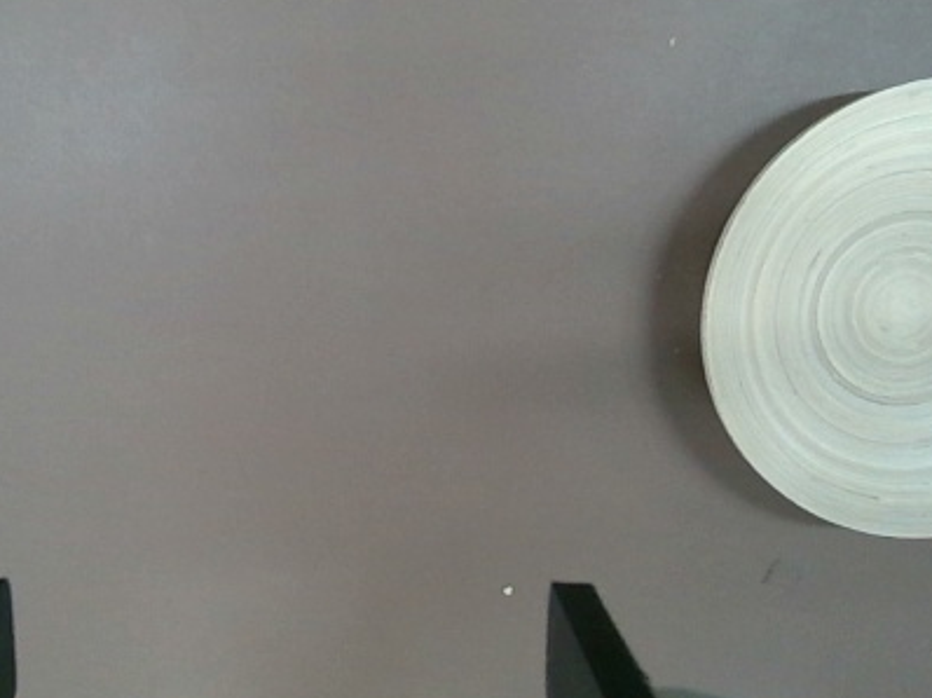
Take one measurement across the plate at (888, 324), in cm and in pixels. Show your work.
True size ≈ 28.9 cm
Edge pixels: (889, 90), (889, 535)
Size in pixels = 535 - 90 = 445 px
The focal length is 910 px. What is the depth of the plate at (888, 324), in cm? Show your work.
Distance = focal length * true size / size in pixels = 910 * 28.9 / 445 = 59.1 cm
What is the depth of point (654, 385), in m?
0.623
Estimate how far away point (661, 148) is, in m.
0.600
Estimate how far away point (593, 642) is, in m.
0.128
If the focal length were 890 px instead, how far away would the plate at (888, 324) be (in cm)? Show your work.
Distance = focal length * true size / size in pixels = 890 * 28.9 / 445 = 57.8 cm
